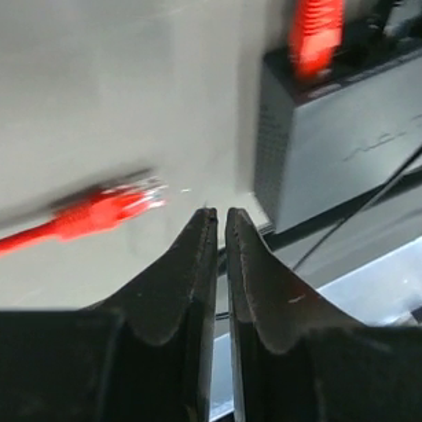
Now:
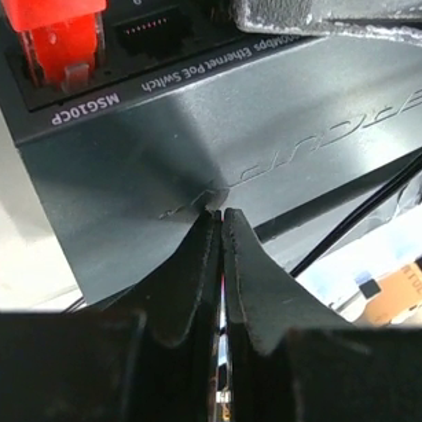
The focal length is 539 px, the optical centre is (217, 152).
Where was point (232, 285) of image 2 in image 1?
on the gripper
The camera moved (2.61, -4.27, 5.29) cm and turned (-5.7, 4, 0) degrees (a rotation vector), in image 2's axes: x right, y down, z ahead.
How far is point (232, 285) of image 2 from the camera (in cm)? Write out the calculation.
Match in image 1: it moves with the camera, so can't triangulate
Depth by eye ~ 9.2 cm
